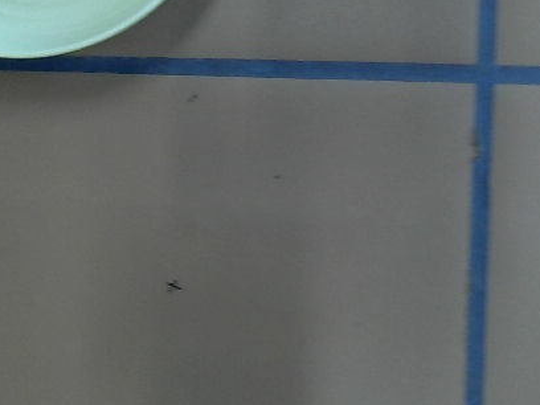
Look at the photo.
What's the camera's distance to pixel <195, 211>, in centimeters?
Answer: Somewhere near 35 centimeters.
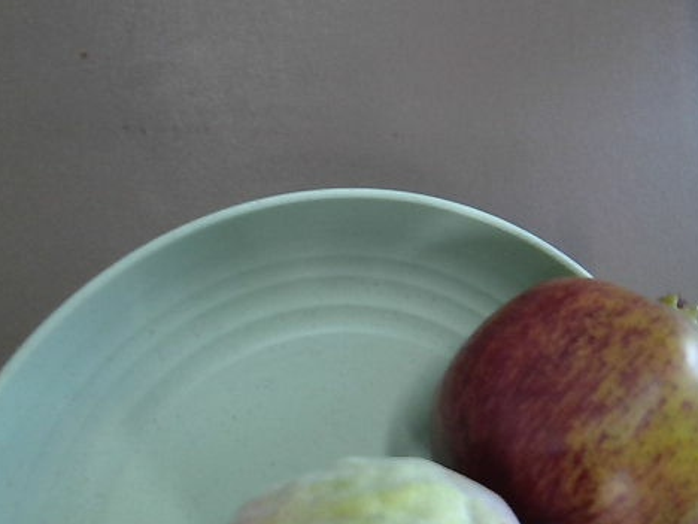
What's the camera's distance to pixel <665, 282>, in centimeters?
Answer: Somewhere near 25 centimeters.
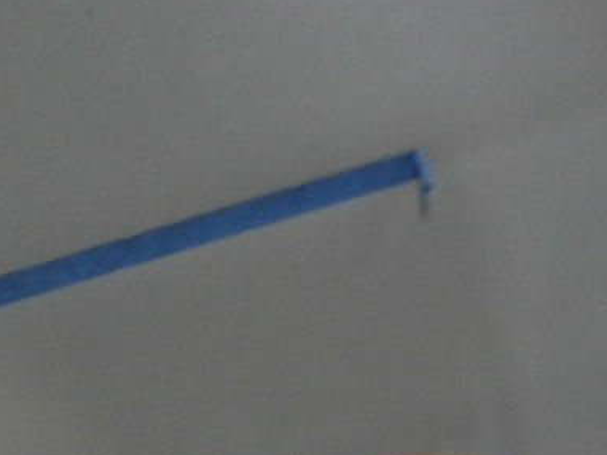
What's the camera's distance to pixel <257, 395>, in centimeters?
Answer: Somewhere near 25 centimeters.
